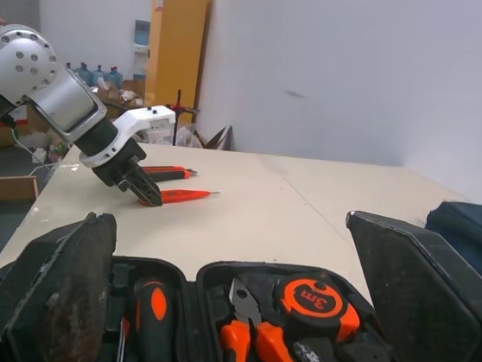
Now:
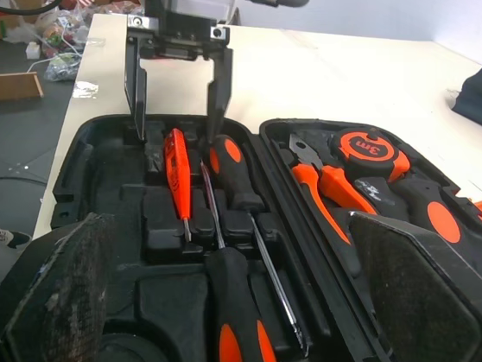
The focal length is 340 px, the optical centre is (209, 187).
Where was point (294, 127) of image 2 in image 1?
[239, 271]
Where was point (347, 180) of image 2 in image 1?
[285, 343]
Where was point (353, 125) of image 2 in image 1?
[303, 269]
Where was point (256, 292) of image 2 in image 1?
out of view
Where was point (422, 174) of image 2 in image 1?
[375, 334]
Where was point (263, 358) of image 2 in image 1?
out of view
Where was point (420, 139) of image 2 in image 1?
hidden
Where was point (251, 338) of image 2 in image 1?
out of view
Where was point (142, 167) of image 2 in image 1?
hidden
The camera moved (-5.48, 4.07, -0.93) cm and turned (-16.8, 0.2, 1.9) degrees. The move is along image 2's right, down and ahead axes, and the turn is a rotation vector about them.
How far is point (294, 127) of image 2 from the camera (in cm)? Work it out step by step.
In image 1: (239, 271)
Lens distortion: small
Corrected for the turn = (239, 271) rotated by (16.8, -0.2, -1.9) degrees = (238, 169)
Disparity in x = 238 - 294 = -56 px
Pixels from centre = 238 - 209 = 29 px
Depth = (focal length × move right - pixels from centre × move ahead) / disparity = (340 × (-5.48) - 29 × (-0.93)) / (-56) = (-1863.2 - (-26.97)) / (-56) = -1836.23 / (-56) = 32.8 cm
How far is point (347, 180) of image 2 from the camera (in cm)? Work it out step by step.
In image 1: (285, 343)
Lens distortion: small
Corrected for the turn = (285, 343) rotated by (16.8, -0.2, -1.9) degrees = (281, 232)
Disparity in x = 281 - 347 = -66 px
Pixels from centre = 281 - 209 = 72 px
Depth = (focal length × move right - pixels from centre × move ahead) / disparity = (340 × (-5.48) - 72 × (-0.93)) / (-66) = (-1863.2 - (-66.96)) / (-66) = -1796.24 / (-66) = 27.2 cm
